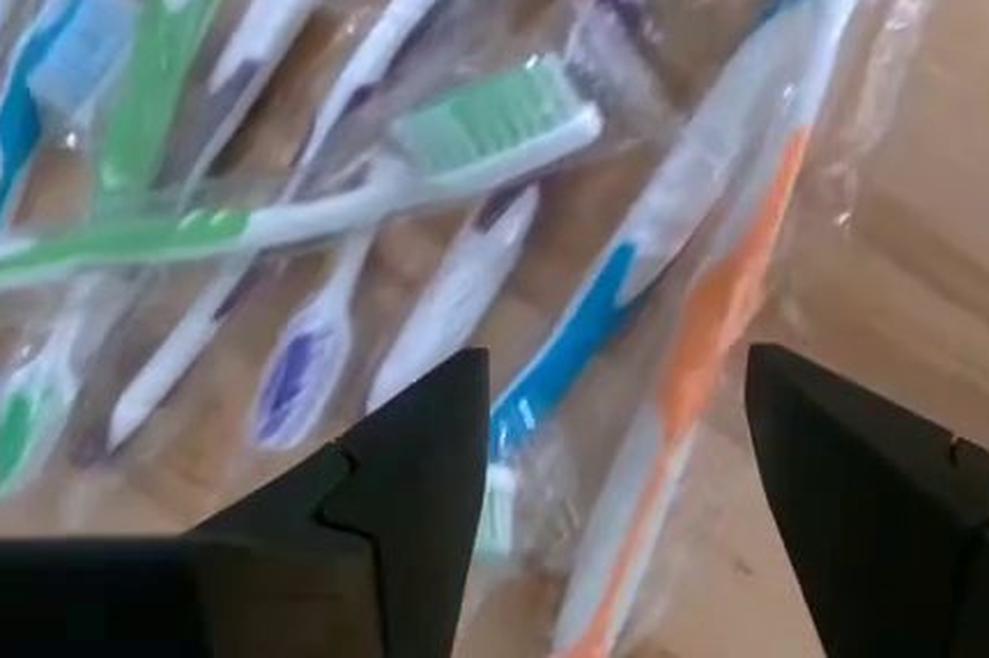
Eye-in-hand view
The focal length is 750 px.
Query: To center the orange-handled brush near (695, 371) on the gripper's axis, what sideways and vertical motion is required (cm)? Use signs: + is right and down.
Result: [+1.5, +1.5]
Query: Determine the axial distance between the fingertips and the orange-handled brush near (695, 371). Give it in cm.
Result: 2.5
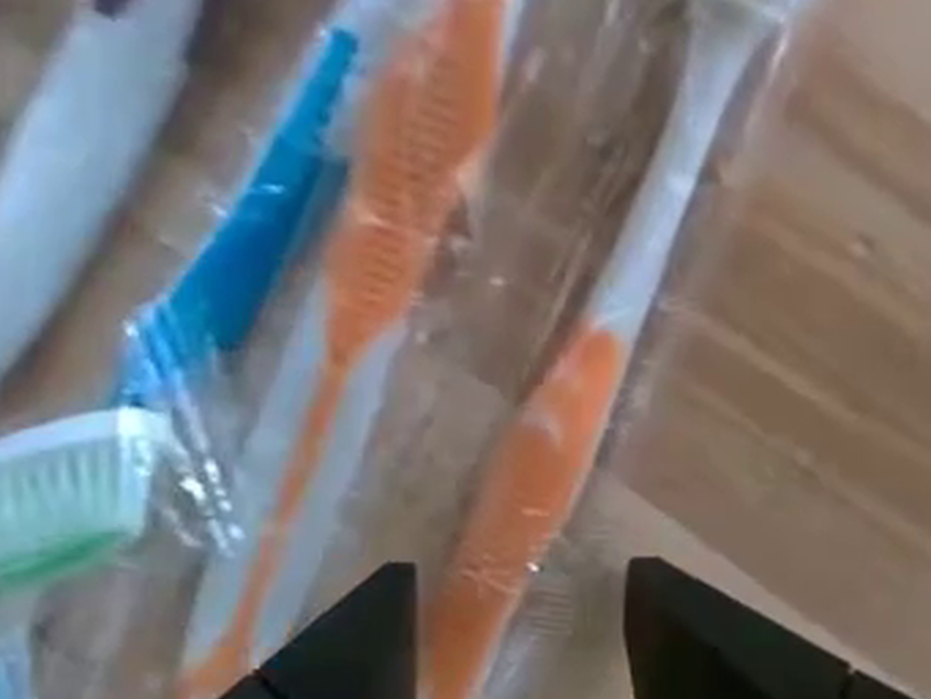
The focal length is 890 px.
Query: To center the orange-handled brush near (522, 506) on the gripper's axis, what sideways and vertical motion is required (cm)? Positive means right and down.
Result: [-0.1, -0.9]
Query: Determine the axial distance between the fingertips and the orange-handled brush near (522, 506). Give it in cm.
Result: 0.6
